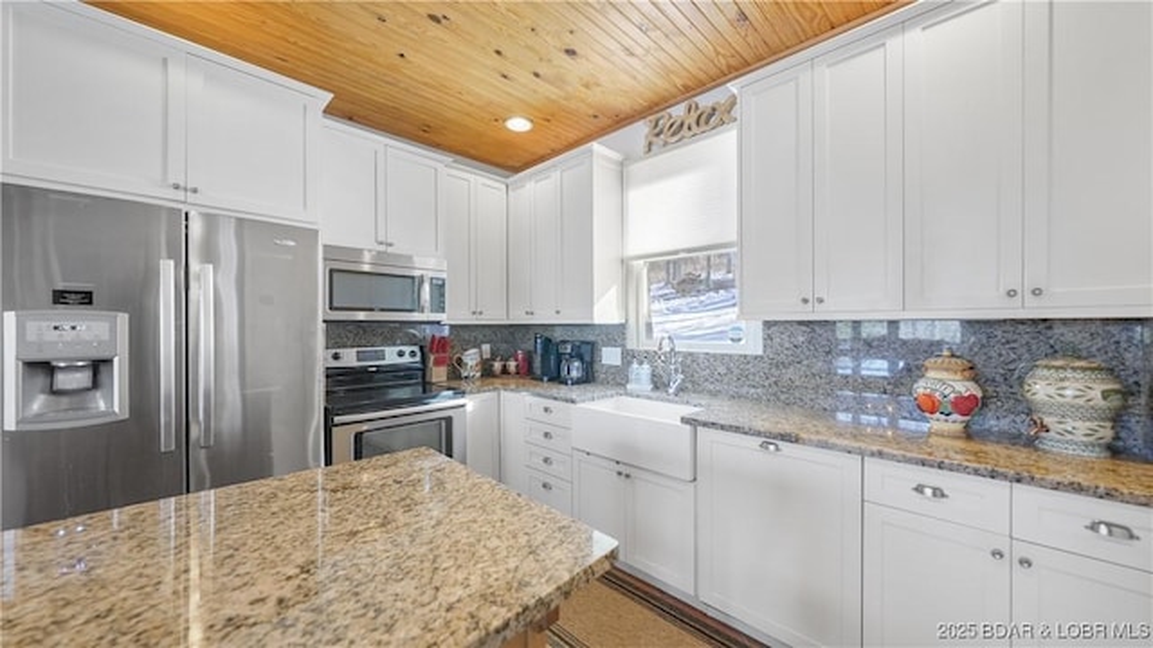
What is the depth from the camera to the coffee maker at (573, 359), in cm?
315.4
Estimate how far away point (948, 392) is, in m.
1.630
